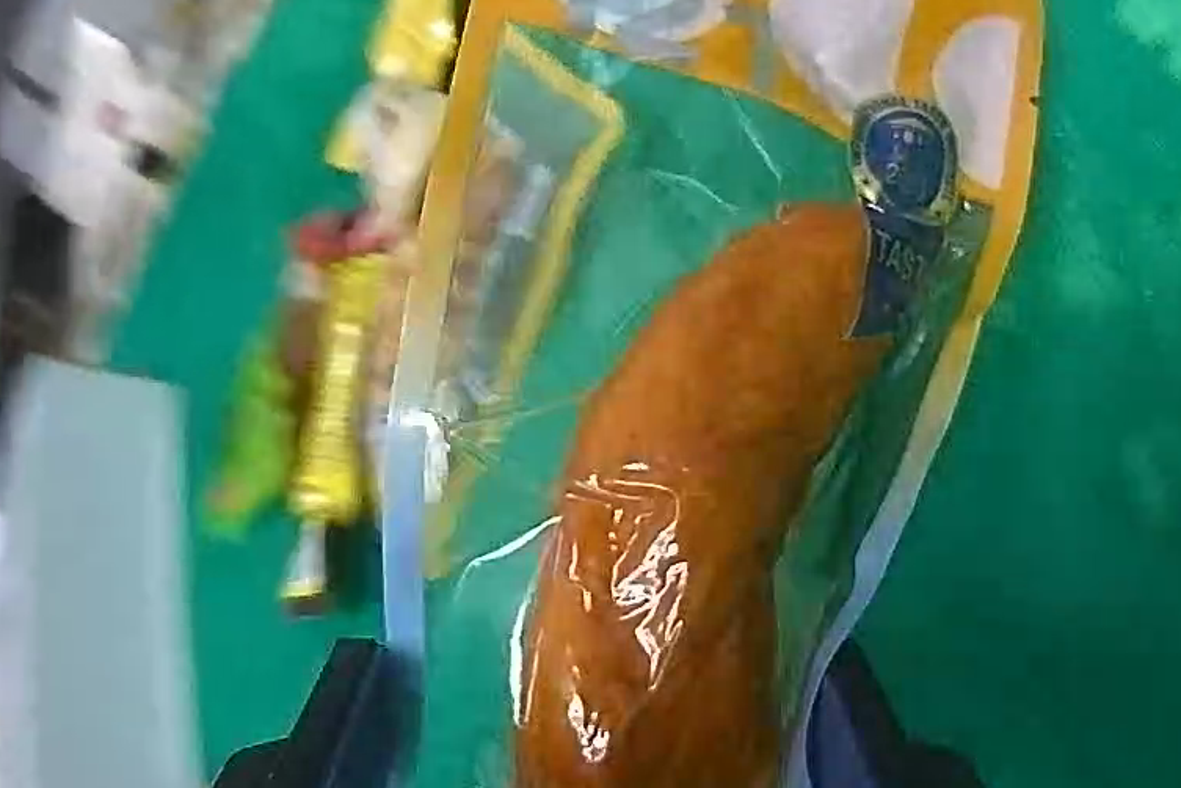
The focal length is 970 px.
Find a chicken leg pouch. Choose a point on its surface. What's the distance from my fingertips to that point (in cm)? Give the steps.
Where the fingertips would meet: pixel (596, 677), depth ≈ 12.9 cm
Chicken leg pouch: pixel (726, 190), depth ≈ 10.6 cm
Ahead = object depth − fingertip depth = 10.6 − 12.9 = -2.3 cm
Right of the fingertips ≈ 1.4 cm
Down from the fingertips ≈ -6.1 cm
Distance = √(ahead² + right² + down²) = √((-2.3)² + 1.4² + (-6.1)²) = 6.7 cm
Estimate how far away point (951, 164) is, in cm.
10.8
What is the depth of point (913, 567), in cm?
17.0
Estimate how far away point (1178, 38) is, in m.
0.138
